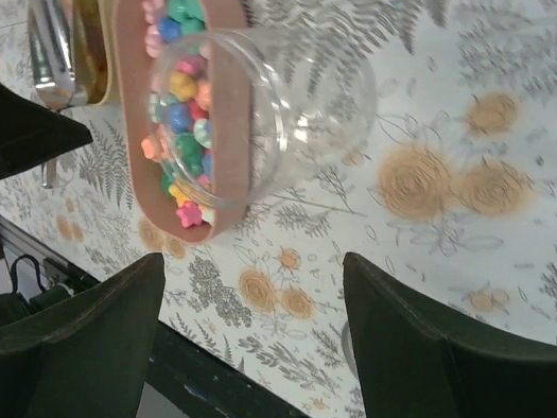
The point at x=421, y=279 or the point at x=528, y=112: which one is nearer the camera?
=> The point at x=528, y=112, I think.
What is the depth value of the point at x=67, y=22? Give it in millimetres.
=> Close to 318 mm.
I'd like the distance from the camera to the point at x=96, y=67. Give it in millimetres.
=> I'd estimate 340 mm.
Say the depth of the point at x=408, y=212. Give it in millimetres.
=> About 253 mm.
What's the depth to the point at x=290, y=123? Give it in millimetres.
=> 178 mm from the camera.
